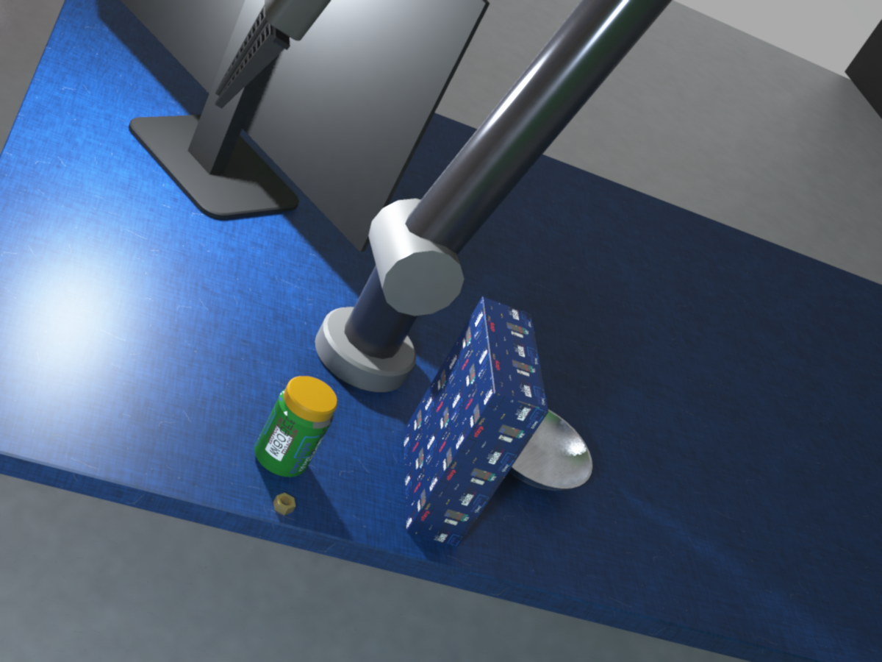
What's farther from the viewpoint: the spot at column 252, row 11 or the nut @ column 284, row 500? -> the spot at column 252, row 11
Between the monitor @ column 306, row 104 and the box @ column 472, row 422, which is at greater depth? -> the monitor
Checking: how far is the jar @ column 296, row 426 from my camera right now? -> 1.24 meters
I need to know: is the spot at column 781, row 315 over 1 meter from the camera? Reply YES or NO. -> YES
Need the farther of the spot at column 637, row 321 and the spot at column 434, row 524 from the camera. -> the spot at column 637, row 321
